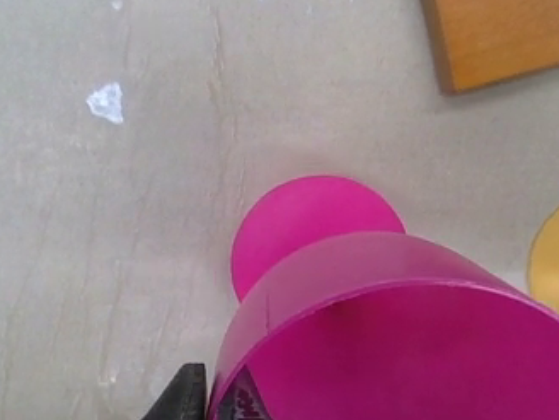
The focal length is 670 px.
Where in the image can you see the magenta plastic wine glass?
[432, 396]

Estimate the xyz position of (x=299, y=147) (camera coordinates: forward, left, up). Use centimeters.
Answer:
(30.6, -0.9, 2.8)

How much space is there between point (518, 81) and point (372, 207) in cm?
10.2

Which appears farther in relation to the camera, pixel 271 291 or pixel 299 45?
pixel 299 45

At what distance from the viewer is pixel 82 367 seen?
30.5cm

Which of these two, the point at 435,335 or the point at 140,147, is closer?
the point at 435,335

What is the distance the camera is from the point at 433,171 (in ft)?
1.025

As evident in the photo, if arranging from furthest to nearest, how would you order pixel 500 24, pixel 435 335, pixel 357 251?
pixel 500 24 → pixel 435 335 → pixel 357 251

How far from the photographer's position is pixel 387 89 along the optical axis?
0.308 metres

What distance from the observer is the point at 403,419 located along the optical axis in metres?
0.181

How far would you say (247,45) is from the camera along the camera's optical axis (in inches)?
11.82

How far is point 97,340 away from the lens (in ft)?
0.998

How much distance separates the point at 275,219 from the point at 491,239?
0.364ft

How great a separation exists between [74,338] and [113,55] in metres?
0.130

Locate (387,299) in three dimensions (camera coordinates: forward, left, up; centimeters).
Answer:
(20.2, -3.3, -2.7)

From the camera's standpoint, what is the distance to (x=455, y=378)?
0.176 metres

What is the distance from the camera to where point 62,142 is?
296mm

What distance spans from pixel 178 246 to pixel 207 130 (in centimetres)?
5.4
